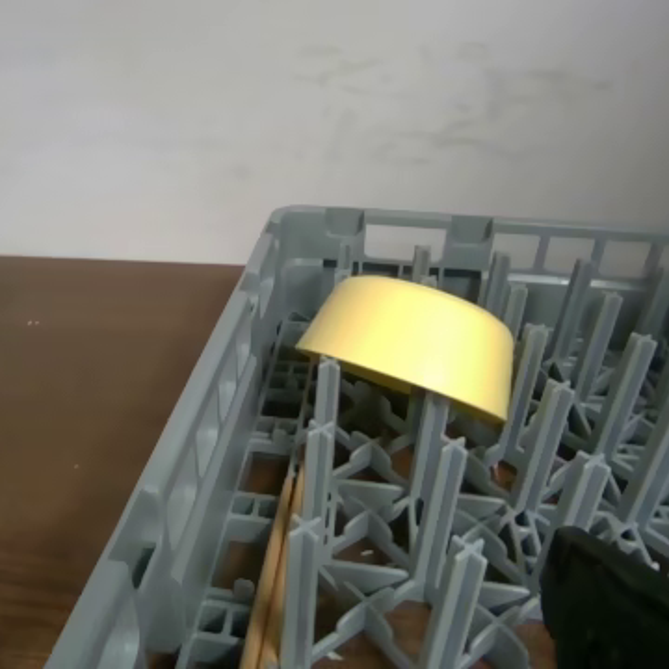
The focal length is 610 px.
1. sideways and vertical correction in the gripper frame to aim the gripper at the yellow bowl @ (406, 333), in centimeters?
Right by 7.0 cm; down by 4.7 cm
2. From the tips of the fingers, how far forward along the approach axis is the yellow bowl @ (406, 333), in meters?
0.186 m
